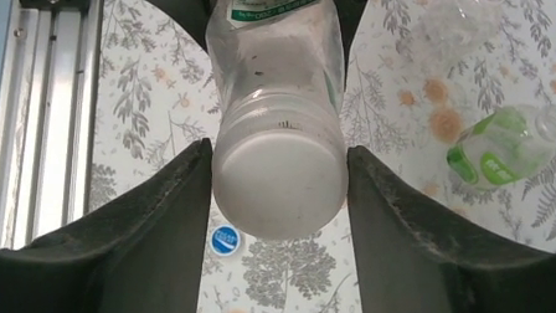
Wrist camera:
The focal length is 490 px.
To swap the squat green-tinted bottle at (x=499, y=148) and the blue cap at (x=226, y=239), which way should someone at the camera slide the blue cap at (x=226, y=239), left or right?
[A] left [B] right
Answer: B
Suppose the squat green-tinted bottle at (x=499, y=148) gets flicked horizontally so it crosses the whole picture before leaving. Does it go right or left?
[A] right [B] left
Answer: B
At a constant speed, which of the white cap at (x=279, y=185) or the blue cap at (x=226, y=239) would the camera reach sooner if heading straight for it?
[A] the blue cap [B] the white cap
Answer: B
